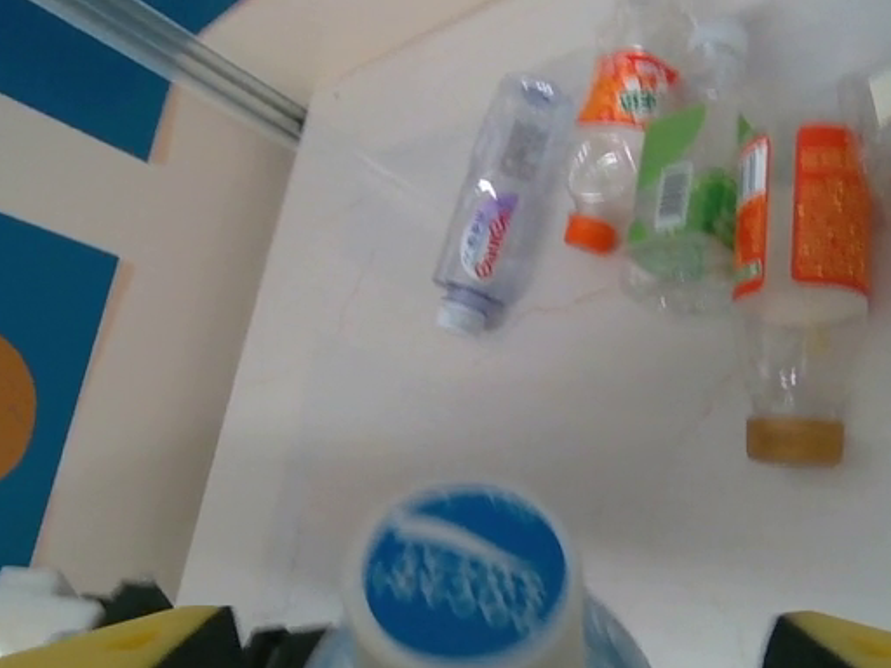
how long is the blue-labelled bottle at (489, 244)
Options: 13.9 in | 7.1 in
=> 7.1 in
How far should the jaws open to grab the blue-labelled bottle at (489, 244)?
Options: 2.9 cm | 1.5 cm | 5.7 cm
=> 5.7 cm
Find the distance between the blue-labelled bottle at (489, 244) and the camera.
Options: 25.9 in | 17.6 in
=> 17.6 in
